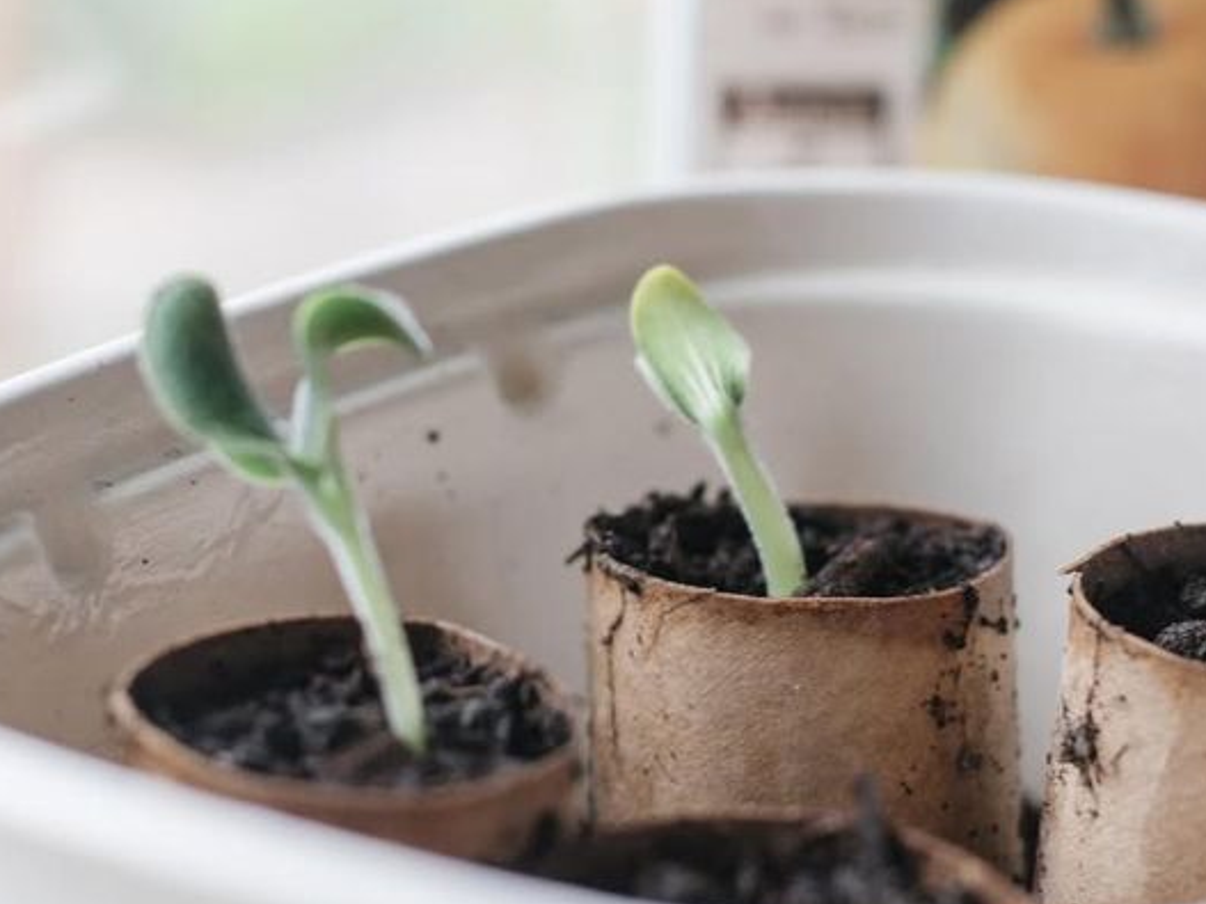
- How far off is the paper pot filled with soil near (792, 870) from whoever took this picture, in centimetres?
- 35.1 centimetres
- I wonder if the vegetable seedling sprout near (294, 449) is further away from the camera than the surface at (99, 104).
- No
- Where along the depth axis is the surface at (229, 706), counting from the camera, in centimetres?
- 38.3 centimetres
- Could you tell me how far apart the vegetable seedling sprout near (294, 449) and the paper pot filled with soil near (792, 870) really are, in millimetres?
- 60 millimetres
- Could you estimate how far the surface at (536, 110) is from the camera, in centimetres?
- 71.9 centimetres
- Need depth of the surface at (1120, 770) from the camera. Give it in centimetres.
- 40.3 centimetres
